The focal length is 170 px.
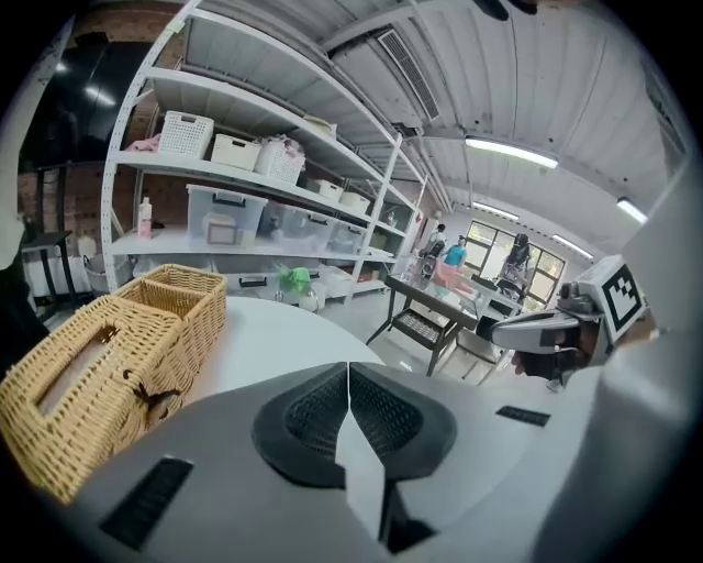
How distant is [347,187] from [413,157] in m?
1.618

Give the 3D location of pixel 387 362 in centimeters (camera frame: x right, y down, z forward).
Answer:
(33.2, 63.5, 125.8)

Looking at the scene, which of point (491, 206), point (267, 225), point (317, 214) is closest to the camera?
point (317, 214)

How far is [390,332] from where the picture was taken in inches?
65.49

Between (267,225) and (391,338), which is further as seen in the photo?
(391,338)

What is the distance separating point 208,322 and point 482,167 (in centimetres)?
398.0

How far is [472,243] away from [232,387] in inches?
241.85

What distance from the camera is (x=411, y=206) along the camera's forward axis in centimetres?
204.1

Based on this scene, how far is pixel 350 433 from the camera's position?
0.161m

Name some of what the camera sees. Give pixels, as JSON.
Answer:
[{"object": "basket", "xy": [110, 363]}]

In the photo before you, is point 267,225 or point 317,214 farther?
point 267,225

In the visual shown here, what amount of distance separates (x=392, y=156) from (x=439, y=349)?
1732 millimetres

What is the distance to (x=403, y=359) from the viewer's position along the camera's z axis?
4.421 feet

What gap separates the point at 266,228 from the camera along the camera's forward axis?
4.035 ft

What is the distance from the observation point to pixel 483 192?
276.2 cm

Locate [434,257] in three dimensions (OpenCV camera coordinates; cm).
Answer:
(187.0, -56.2, 326.8)

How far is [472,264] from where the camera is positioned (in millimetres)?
4567

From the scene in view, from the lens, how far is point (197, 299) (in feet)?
0.555
